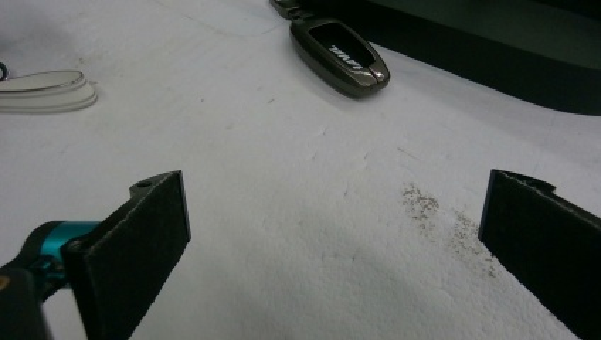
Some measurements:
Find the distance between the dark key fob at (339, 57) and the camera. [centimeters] Approximately 19.7 centimeters.
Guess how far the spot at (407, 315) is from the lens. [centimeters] I'd estimate 12.0 centimeters.
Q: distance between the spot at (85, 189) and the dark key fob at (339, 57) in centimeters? My estimate is 16.3 centimeters.
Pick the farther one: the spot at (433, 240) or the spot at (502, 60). The spot at (502, 60) is the farther one.
